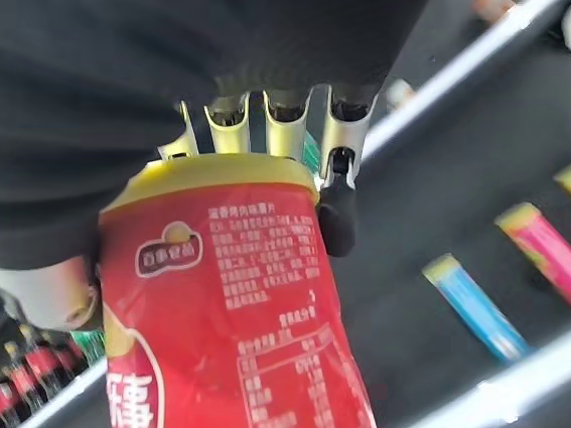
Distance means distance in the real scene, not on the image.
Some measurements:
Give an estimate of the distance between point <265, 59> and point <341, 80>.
Close to 2.4 centimeters.
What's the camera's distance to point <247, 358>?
It's roughly 7.8 centimeters from the lens.
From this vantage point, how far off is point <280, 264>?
Depth: 9.0 centimeters.
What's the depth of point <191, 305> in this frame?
Approximately 7.8 centimeters.
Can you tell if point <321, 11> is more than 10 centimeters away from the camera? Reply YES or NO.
NO
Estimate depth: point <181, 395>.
Point <181, 395> sits about 7.2 centimeters away.
